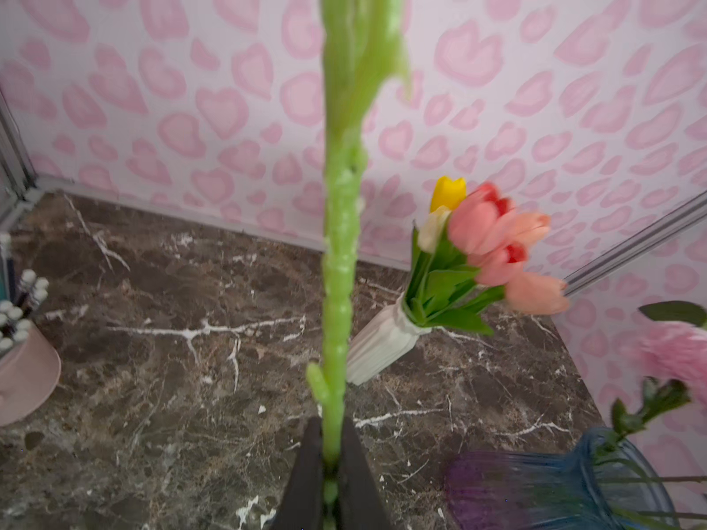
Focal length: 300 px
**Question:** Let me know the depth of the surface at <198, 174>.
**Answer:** 49.1 cm.

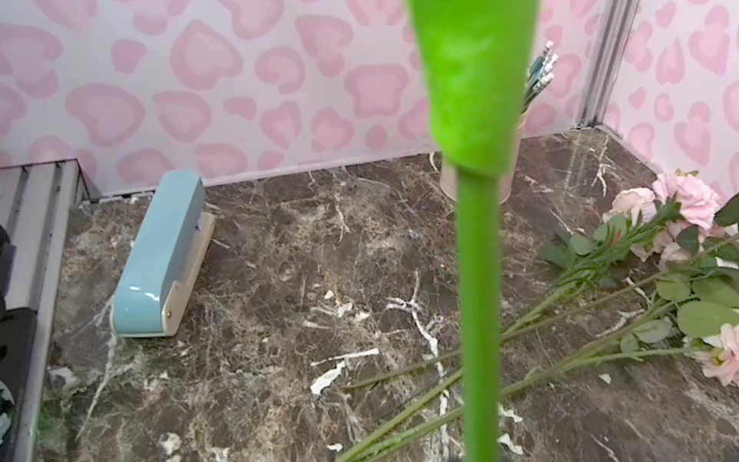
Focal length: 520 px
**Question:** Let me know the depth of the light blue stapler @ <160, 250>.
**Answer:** 47.1 cm.

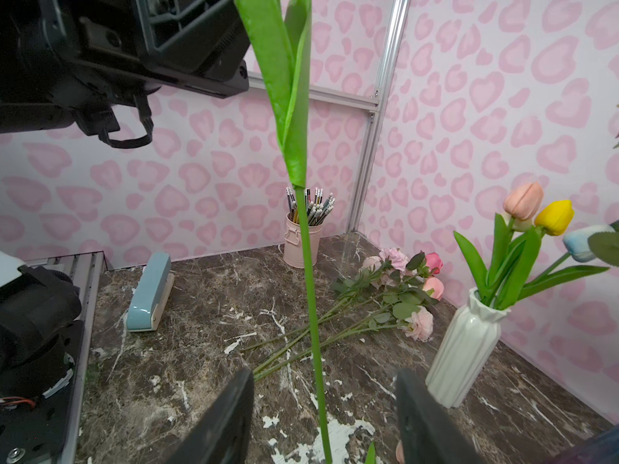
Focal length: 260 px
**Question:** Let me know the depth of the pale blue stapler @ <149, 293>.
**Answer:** 45.6 cm.

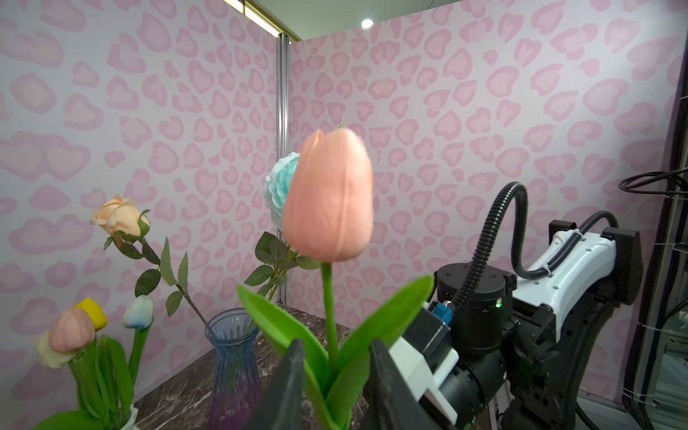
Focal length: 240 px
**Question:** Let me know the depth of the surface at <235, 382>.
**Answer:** 43.7 cm.

